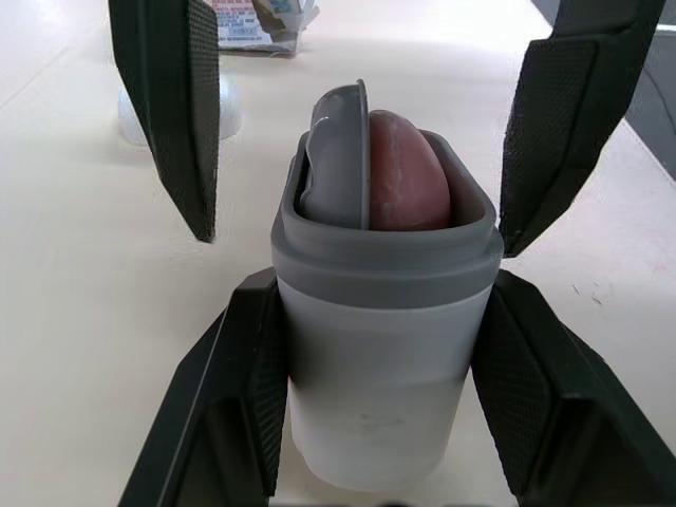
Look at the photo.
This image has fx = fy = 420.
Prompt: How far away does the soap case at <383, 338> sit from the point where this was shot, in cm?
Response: Looking through the camera, the soap case at <383, 338> is about 6.9cm away.

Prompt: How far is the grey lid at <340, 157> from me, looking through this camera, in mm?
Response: The grey lid at <340, 157> sits 74mm from the camera.

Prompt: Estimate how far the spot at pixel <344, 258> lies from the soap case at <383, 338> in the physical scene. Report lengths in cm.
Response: In the real scene, the soap case at <383, 338> and the spot at pixel <344, 258> are separated by 1.6cm, point to point.

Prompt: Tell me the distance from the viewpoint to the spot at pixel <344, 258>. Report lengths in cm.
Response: Relative to the camera, the spot at pixel <344, 258> sits at a depth of 6.5cm.

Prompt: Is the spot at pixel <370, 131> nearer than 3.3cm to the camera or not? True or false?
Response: false

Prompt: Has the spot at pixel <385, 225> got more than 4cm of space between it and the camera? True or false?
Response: true

